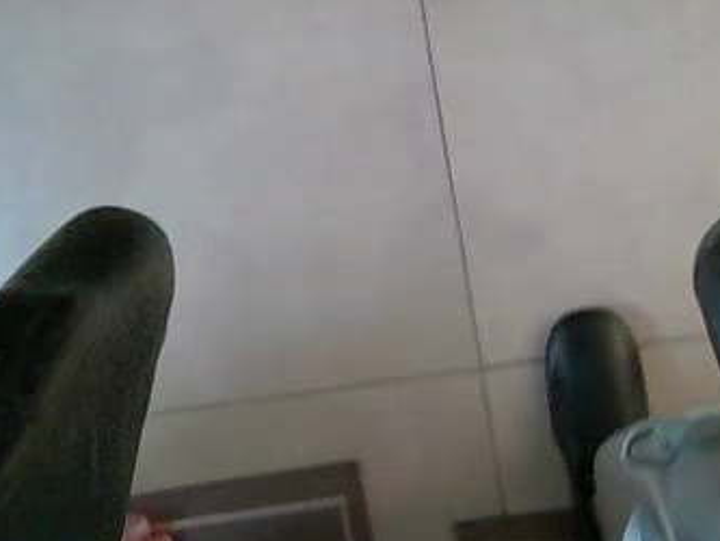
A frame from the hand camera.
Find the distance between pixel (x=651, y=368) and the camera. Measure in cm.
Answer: 63.7
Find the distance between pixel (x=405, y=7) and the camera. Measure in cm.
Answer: 65.2
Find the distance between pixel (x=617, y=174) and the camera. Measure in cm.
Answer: 63.5
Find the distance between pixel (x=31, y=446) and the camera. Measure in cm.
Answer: 6.5
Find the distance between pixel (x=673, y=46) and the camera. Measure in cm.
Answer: 62.5
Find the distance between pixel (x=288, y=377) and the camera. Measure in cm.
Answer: 67.4
